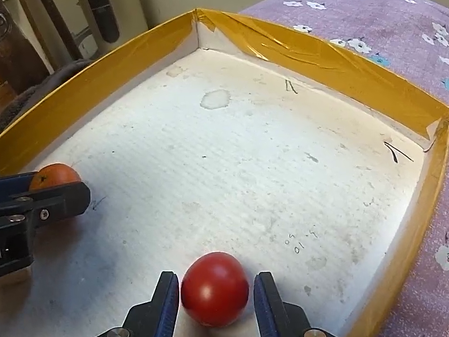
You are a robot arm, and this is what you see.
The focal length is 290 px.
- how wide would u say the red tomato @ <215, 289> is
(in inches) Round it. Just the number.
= 1
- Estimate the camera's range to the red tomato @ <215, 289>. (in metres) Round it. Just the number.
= 0.11
